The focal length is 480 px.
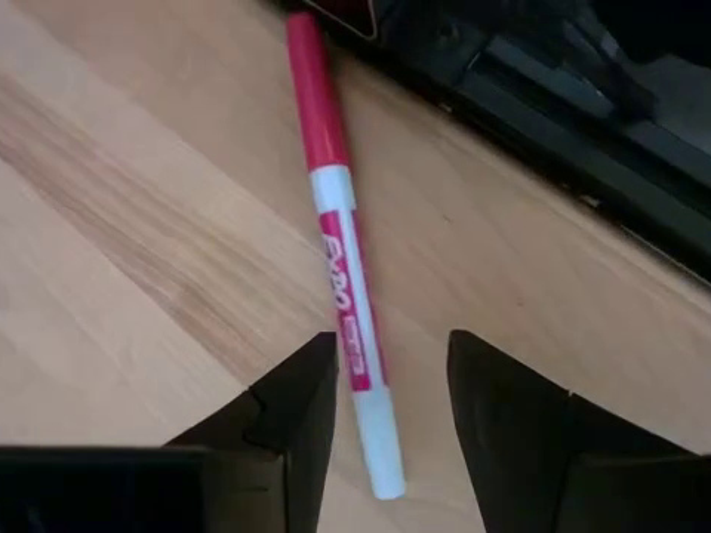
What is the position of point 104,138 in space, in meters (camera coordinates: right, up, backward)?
(-0.087, 0.044, -0.165)

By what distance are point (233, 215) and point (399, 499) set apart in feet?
0.318

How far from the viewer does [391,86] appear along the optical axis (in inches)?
5.59

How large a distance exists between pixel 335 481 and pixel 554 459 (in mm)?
88

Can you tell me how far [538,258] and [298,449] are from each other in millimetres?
91

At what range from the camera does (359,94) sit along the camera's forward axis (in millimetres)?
144

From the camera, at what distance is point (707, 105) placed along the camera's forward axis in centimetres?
11.7

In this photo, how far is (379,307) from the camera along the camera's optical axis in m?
0.137

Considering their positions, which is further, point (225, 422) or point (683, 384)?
point (683, 384)

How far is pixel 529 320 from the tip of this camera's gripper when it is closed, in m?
0.042

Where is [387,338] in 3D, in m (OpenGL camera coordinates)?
(0.009, -0.020, -0.136)

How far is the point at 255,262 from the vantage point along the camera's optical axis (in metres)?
0.148

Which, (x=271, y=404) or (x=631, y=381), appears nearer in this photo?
(x=271, y=404)

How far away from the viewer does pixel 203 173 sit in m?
0.155

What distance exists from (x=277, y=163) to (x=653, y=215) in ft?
0.342

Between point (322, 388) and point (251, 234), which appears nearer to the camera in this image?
point (322, 388)

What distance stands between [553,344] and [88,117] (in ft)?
0.552

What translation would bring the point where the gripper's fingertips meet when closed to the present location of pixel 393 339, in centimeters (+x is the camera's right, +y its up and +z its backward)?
(0.1, -0.1, -2.6)

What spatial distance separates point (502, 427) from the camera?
78 mm

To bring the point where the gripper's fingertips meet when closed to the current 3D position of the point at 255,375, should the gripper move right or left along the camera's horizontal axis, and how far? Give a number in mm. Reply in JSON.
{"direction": "left", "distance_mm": 40}

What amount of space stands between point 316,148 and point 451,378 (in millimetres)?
74

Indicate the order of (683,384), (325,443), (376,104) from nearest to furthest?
(325,443) < (683,384) < (376,104)

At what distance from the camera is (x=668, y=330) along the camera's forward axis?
120mm

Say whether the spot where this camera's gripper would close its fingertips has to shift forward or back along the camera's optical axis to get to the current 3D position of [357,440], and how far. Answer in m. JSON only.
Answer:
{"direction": "forward", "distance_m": 0.026}

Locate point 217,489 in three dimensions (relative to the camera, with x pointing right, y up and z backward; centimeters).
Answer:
(-1.0, -1.7, -3.6)

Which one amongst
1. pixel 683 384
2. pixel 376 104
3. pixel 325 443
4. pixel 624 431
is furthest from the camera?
pixel 376 104

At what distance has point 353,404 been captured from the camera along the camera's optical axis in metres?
0.137
